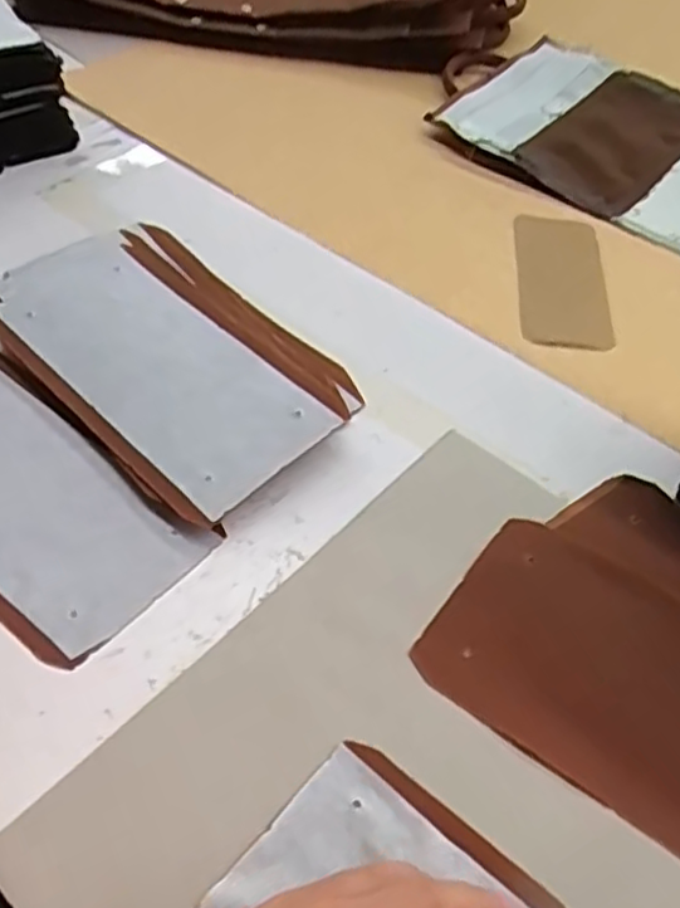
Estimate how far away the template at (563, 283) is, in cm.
66.5
